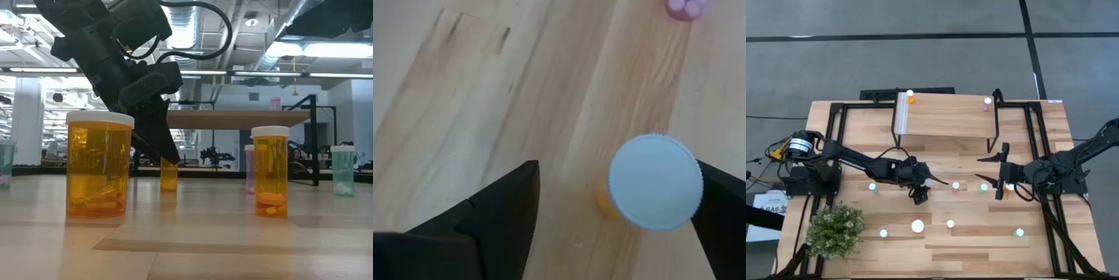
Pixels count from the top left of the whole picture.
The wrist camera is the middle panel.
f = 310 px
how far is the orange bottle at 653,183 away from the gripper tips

roughly 0.029m

